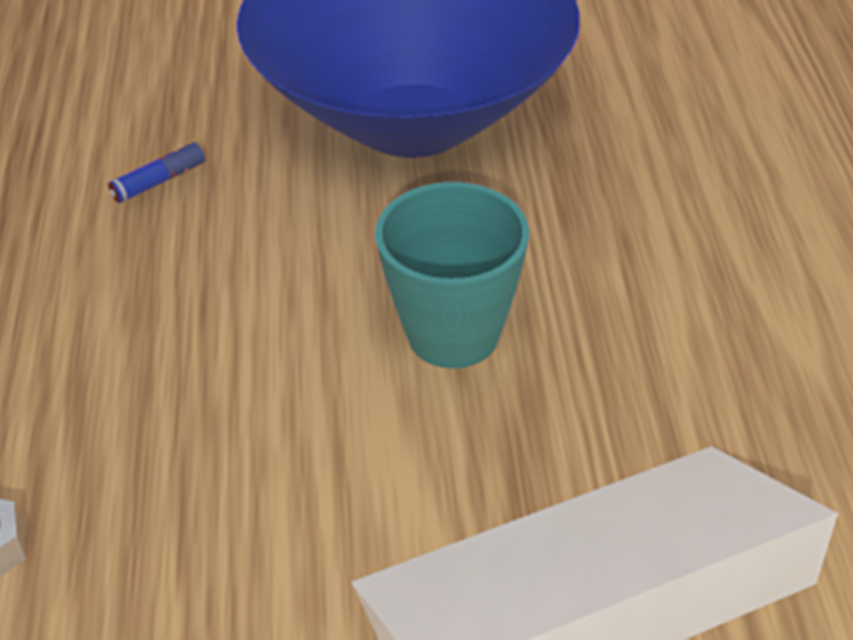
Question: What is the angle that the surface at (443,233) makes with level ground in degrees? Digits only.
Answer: 80

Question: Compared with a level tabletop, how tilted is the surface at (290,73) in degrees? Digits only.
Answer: 50

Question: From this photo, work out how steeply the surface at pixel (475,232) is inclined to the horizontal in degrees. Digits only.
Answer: 80

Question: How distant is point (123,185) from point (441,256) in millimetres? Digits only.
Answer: 153

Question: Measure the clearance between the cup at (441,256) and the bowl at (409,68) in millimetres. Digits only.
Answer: 39

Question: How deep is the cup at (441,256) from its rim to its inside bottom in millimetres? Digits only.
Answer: 48

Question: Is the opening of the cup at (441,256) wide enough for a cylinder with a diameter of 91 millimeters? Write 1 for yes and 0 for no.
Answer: 0

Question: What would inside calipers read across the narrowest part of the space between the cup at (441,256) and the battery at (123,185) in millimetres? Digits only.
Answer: 133

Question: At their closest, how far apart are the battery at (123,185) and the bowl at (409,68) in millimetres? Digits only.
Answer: 47

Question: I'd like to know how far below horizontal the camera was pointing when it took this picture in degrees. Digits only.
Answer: 45

